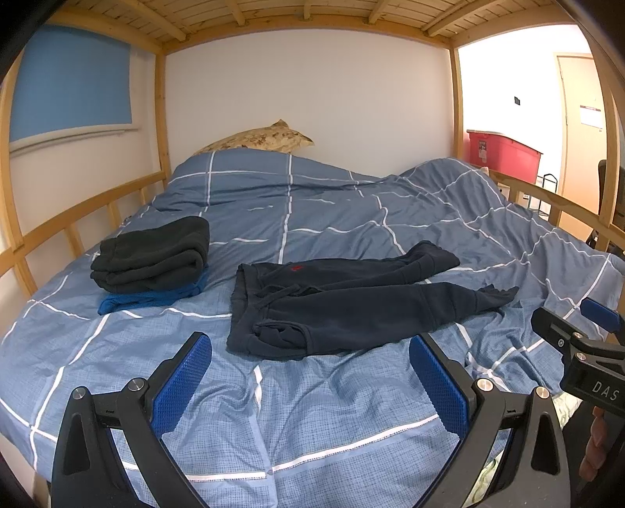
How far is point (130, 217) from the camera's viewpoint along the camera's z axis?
893mm

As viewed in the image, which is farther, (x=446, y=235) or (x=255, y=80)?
(x=255, y=80)

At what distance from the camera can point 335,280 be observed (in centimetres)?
44.5

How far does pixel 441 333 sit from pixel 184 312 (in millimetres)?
426

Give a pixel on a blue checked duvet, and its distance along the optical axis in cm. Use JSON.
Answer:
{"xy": [313, 219], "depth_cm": 69.2}

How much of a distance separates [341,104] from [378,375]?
4.557 ft

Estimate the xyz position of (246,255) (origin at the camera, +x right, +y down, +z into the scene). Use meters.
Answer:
(-0.152, -0.026, 0.567)

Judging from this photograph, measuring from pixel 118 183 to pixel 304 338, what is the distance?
127.2 centimetres

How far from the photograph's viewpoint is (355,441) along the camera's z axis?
0.180 meters

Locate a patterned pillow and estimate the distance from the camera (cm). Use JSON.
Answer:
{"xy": [258, 139], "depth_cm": 95.4}

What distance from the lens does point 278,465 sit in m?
0.167

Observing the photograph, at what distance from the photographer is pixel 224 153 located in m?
0.888

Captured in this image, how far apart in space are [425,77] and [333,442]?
175.6cm

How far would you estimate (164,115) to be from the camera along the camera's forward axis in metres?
1.084

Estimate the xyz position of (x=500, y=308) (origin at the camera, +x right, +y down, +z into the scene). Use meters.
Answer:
(0.332, 0.073, 0.317)

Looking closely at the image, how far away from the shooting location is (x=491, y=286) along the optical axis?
0.386 metres

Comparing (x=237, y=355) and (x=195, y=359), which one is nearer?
(x=195, y=359)

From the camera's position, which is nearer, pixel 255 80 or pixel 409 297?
pixel 409 297

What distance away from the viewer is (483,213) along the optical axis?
2.444ft
